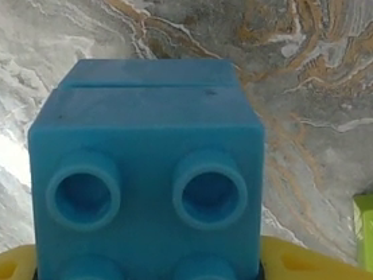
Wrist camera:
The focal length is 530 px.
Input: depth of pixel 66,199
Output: 71 millimeters
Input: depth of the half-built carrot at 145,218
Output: 73 millimeters
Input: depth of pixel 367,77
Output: 148 millimeters
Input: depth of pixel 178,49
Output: 145 millimeters
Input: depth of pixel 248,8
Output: 141 millimeters
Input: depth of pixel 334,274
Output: 81 millimeters
